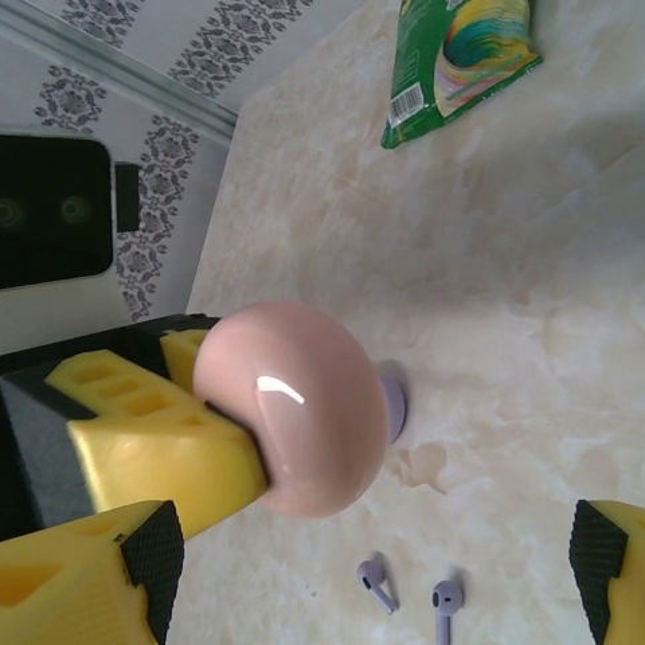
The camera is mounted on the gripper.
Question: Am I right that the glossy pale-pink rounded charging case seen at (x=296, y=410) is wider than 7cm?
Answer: No.

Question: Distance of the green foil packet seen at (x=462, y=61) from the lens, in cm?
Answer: 33.2cm.

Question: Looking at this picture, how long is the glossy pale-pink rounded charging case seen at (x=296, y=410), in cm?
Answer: 4.6cm.

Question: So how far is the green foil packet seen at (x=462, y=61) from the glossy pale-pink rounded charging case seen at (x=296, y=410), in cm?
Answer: 30.3cm.

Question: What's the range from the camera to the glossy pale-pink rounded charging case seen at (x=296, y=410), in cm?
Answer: 10.2cm.

